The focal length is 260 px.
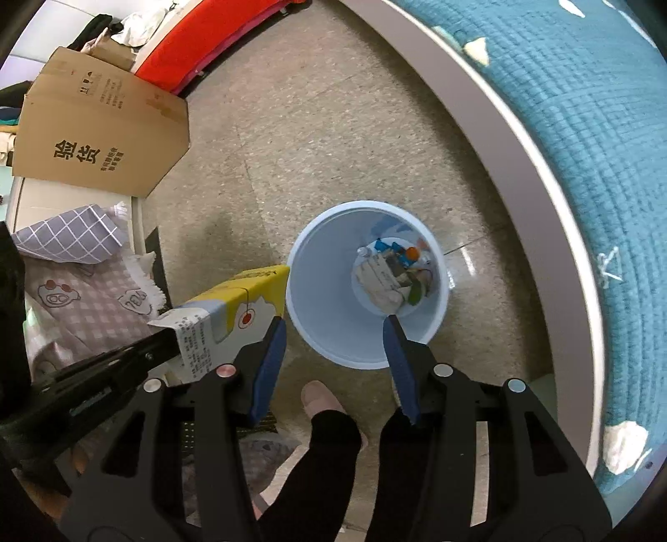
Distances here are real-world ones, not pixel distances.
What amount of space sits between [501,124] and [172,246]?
113.2 centimetres

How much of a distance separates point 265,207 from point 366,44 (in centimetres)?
64.9

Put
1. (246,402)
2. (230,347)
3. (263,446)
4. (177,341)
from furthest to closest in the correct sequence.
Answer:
(263,446), (230,347), (177,341), (246,402)

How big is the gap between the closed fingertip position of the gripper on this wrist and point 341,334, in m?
0.323

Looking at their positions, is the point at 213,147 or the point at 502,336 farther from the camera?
the point at 213,147

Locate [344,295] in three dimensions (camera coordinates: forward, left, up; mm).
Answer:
(575, -23, -86)

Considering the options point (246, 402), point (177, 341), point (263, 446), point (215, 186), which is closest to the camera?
point (246, 402)

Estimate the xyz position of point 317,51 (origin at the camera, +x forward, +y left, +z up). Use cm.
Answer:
(69.9, 6.1, 73.5)

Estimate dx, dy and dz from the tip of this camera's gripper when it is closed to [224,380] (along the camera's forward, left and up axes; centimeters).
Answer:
(-6.0, 3.6, -0.3)

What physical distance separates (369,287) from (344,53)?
75.7 centimetres

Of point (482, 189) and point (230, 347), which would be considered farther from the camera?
point (482, 189)

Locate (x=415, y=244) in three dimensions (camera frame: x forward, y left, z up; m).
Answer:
(0.561, -0.183, 0.030)

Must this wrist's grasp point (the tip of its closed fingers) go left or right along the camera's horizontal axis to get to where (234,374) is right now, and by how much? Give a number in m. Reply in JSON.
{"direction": "left", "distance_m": 0.034}

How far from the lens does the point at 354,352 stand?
15.10 inches

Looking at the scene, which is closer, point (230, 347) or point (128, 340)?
point (230, 347)

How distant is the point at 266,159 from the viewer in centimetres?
74.9

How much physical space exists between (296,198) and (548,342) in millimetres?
777

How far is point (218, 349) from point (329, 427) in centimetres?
54.4

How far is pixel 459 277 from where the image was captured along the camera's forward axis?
539 mm

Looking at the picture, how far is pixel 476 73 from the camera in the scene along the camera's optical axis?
17.2 centimetres

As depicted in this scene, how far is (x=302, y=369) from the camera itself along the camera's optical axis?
683 mm

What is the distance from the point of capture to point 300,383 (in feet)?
2.243

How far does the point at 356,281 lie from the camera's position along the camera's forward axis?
618 millimetres

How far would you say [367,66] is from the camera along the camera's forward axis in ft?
2.064

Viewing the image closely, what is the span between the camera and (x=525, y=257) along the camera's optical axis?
47.6 cm

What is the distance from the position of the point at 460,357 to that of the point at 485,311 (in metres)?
0.124

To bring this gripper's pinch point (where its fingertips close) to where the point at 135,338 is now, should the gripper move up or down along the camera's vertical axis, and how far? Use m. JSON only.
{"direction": "down", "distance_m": 0.067}
